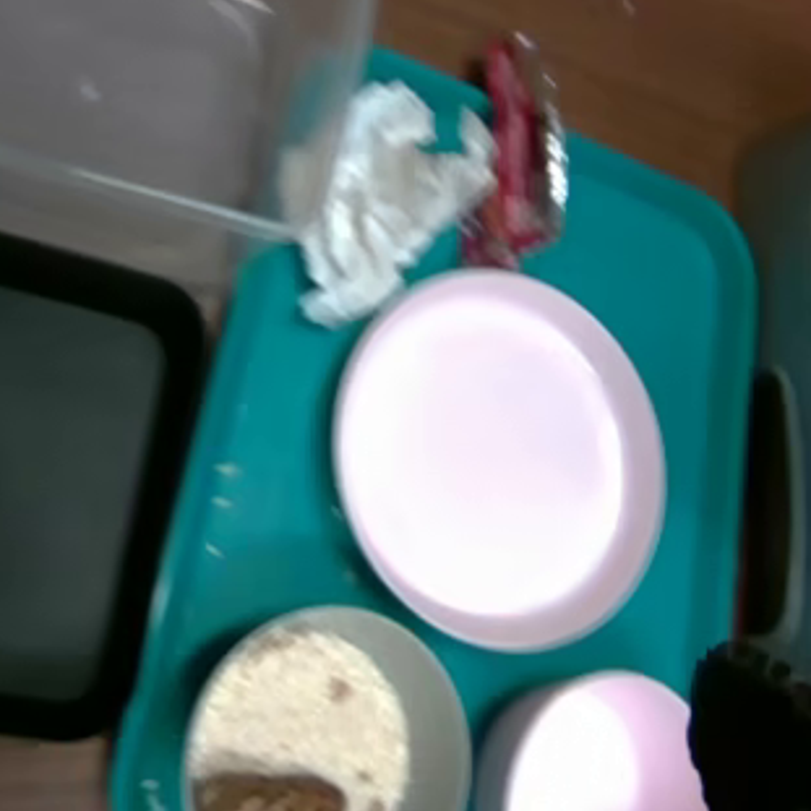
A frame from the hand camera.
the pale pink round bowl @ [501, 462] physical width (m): 0.188
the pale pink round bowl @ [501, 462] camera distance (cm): 43.4
